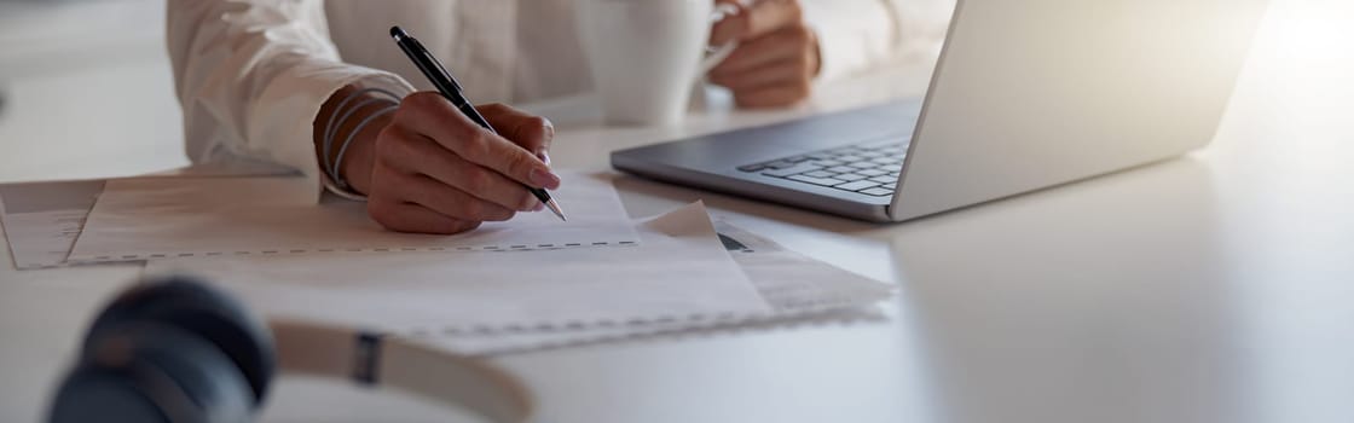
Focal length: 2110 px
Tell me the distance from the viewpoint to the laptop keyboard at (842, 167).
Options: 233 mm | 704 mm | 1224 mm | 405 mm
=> 1224 mm
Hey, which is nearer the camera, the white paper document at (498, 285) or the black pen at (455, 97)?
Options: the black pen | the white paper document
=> the white paper document
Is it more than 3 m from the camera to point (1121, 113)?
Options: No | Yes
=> No
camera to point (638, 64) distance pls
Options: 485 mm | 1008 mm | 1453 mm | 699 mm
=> 1453 mm
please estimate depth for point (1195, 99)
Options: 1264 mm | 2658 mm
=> 1264 mm
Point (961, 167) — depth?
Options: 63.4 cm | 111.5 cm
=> 111.5 cm
